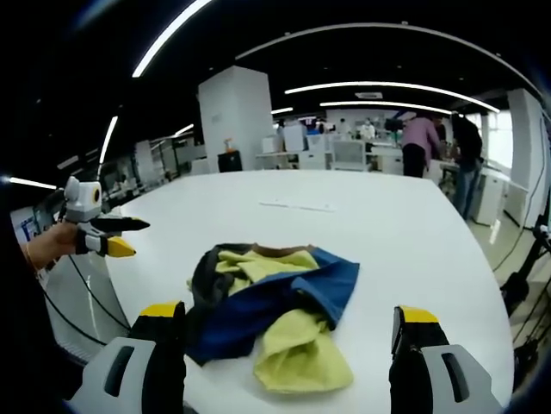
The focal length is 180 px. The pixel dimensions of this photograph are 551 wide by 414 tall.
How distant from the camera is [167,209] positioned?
815mm

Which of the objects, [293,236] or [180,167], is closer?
[293,236]

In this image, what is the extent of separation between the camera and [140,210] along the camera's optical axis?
2.937 ft

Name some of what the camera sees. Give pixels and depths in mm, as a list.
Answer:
- white tabletop [405,241]: 365 mm
- garment [274,310]: 216 mm

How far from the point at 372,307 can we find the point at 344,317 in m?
0.048

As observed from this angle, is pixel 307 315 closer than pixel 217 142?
Yes

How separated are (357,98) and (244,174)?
228.79 inches

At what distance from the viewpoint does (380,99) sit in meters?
4.446

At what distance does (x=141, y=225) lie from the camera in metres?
0.311

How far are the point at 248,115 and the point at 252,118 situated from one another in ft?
0.396

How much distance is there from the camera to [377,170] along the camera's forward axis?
2106 millimetres

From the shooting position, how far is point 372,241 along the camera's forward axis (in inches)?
15.31

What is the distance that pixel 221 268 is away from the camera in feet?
1.053

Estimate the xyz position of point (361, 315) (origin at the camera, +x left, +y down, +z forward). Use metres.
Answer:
(-0.111, 0.137, 0.227)

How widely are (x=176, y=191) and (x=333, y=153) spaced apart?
1.961 m

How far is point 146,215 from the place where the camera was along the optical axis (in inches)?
31.21

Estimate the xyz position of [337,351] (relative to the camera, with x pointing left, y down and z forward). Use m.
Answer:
(-0.065, 0.162, 0.180)

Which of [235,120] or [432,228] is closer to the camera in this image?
[432,228]
